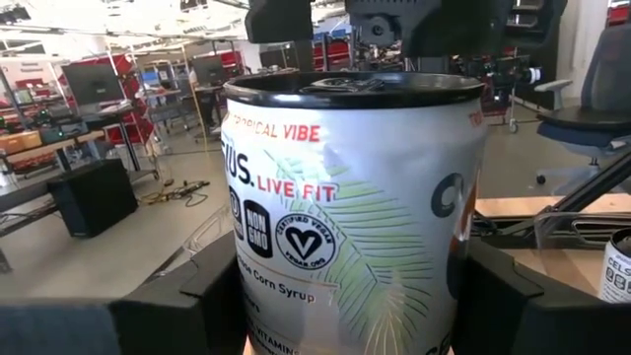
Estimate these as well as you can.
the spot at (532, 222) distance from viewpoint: 19.7 in
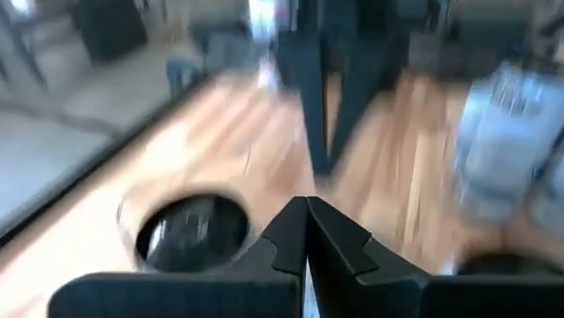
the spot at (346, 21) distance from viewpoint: 6.7 in
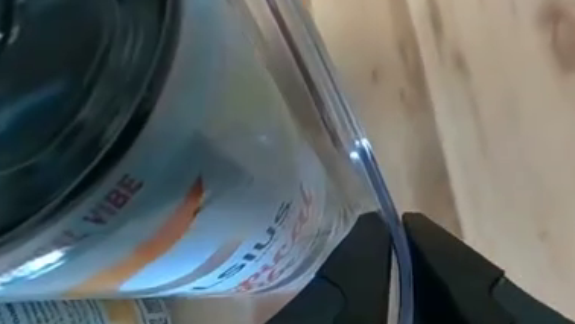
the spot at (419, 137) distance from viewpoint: 7.5 in
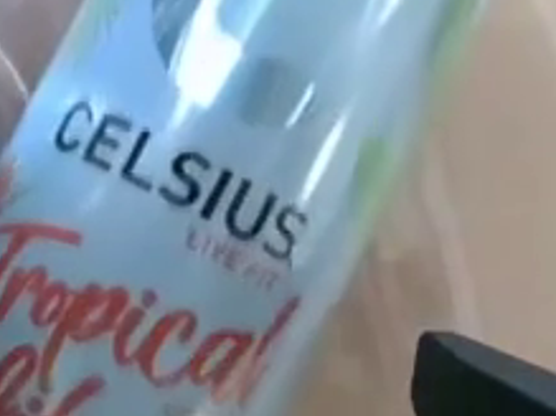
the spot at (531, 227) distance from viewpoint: 6.9 in
